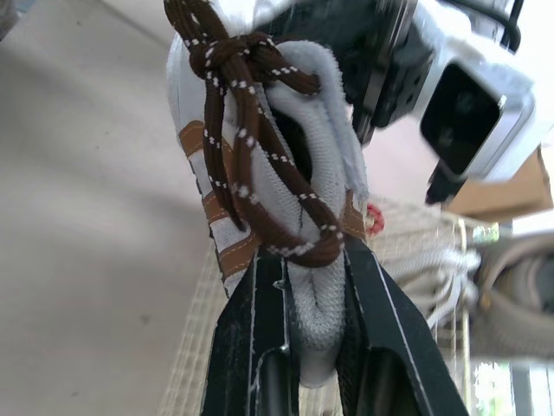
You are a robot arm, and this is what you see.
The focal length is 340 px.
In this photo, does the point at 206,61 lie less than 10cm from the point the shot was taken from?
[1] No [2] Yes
[2]
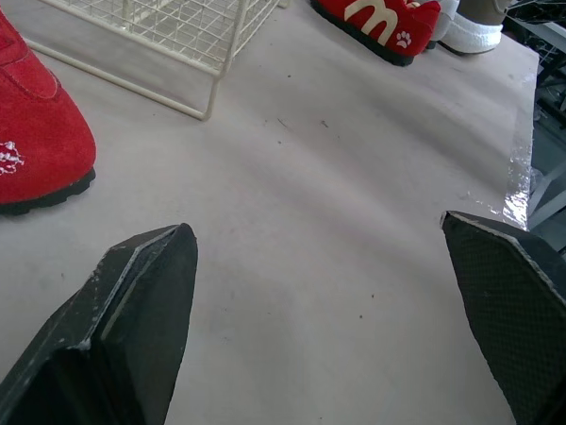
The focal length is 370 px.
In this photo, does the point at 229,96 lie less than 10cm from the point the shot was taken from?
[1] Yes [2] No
[2]
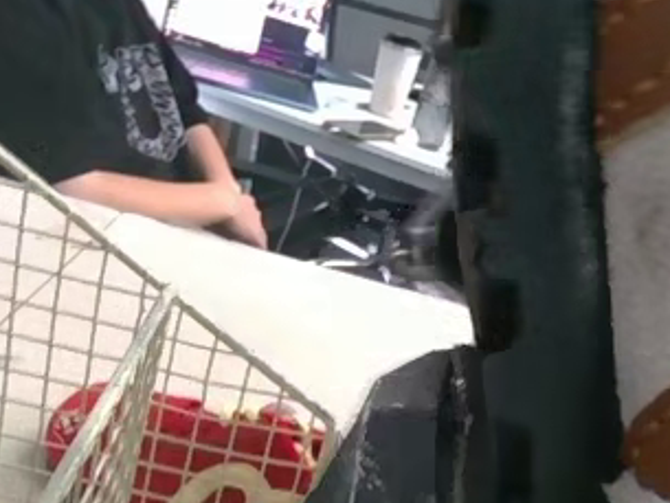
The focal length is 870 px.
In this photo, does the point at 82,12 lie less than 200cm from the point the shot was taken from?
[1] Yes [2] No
[1]
